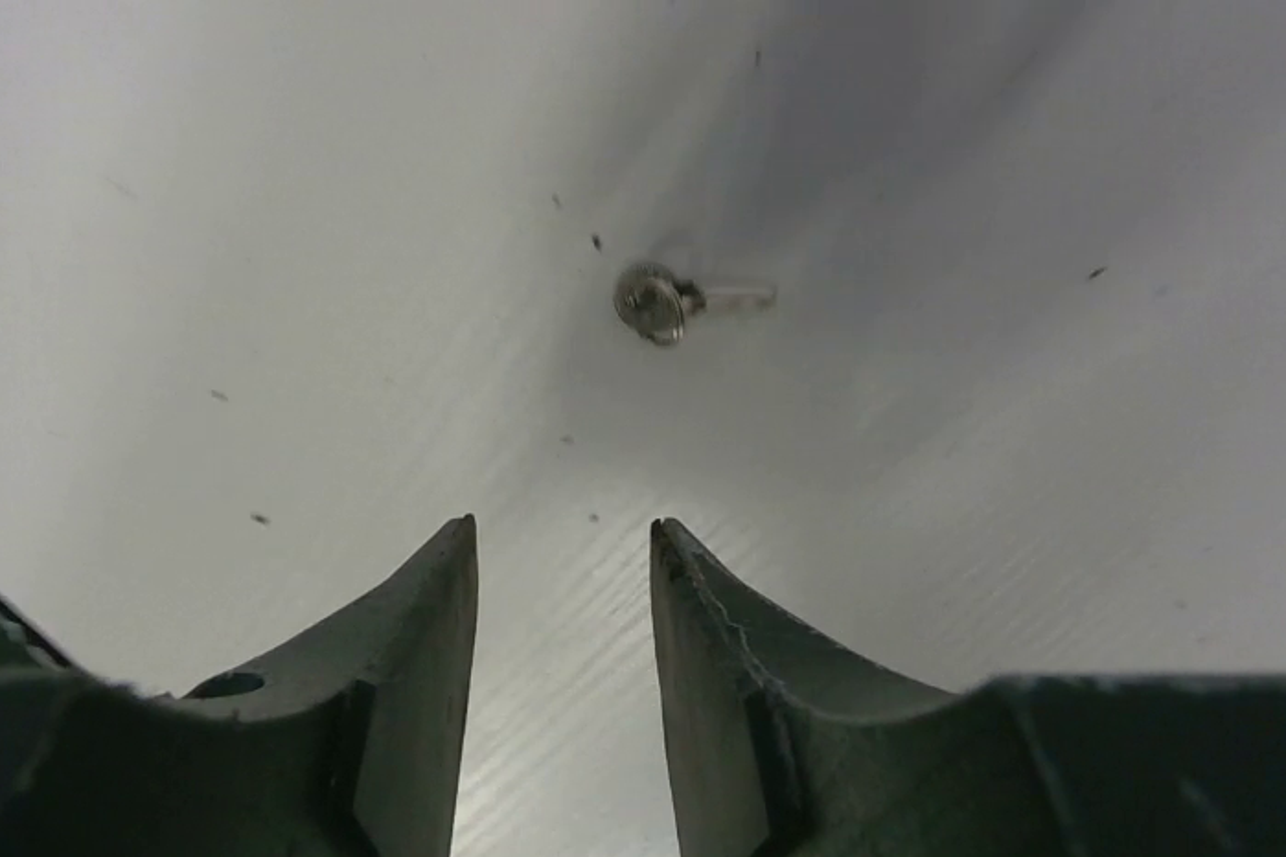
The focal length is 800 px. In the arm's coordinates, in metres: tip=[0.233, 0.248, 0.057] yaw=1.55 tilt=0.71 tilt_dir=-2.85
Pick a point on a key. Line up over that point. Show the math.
Key: at (659, 300)
Going straight down, the gripper lands at: (610, 473)
Offset right in the image ≈ 0.011 m
Offset up in the image ≈ 0.041 m
Image right, in the arm's axes = (cos(yaw), sin(yaw)) = (cos(1.55), sin(1.55)) = (0.021, 1.000)
Image up, in the arm's axes = (-sin(yaw), cos(yaw)) = (-1.000, 0.021)
Move = offset right × image right + offset up × image up = 0.011 × (0.021, 1.000) + 0.041 × (-1.000, 0.021) = (-0.041, 0.012) m
Target = tip + move = (0.233, 0.248) + (-0.041, 0.012) = (0.192, 0.260) m
Length of the move = √((-0.041)² + 0.012²) = 0.043 m
Lined up before the move (within 0.02 m)? 0.043 ≥ 0.02, so no
